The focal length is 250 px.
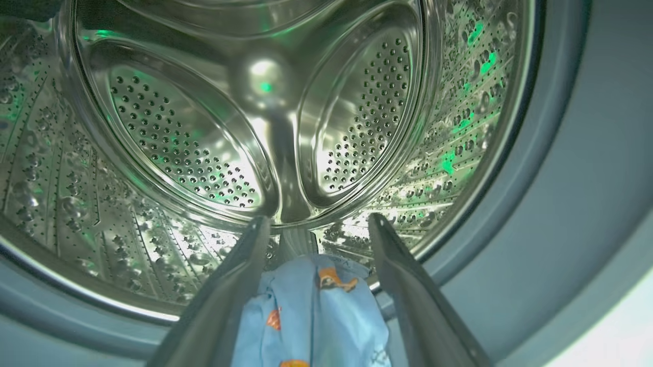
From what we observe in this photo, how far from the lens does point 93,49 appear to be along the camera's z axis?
0.28 metres

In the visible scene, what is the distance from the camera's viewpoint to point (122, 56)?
0.972 ft
